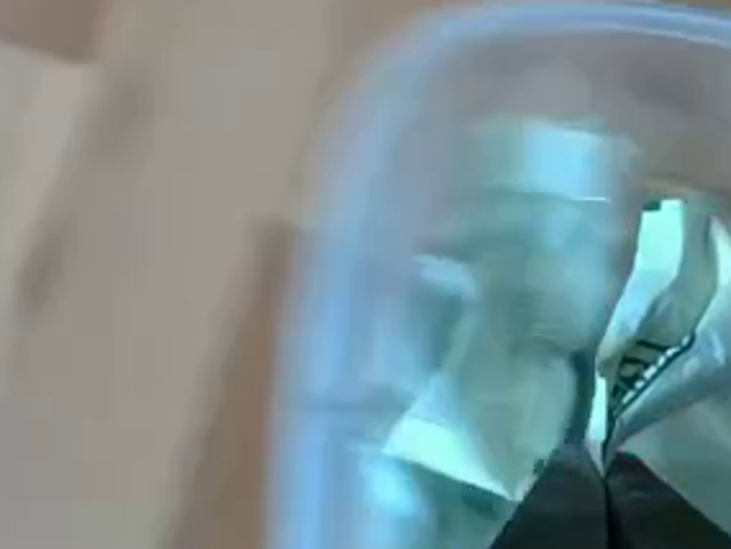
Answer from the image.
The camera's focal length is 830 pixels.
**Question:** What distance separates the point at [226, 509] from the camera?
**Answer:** 17.9cm.

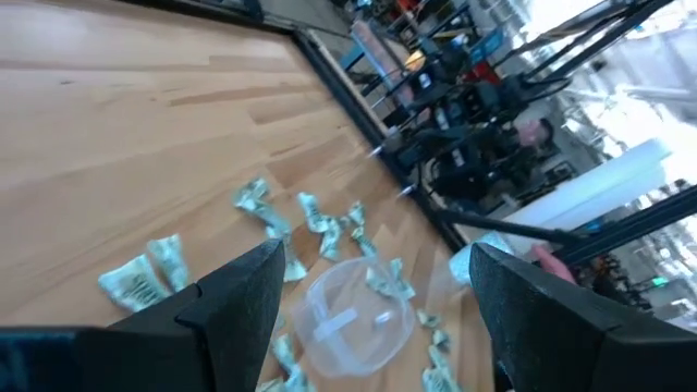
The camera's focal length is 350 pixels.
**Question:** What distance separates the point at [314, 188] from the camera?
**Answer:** 48.8cm.

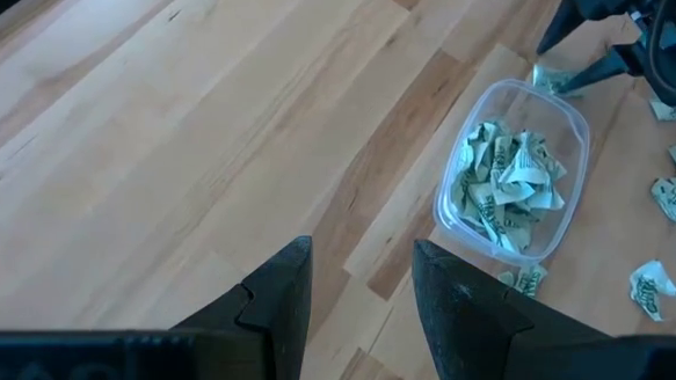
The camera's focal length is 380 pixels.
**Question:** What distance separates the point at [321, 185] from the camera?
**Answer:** 31.0cm.

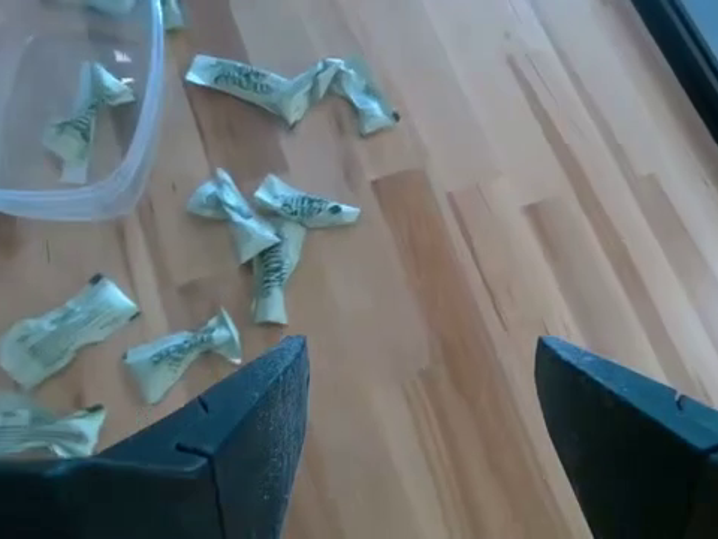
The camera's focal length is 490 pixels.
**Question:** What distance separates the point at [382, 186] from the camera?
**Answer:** 30.1cm.

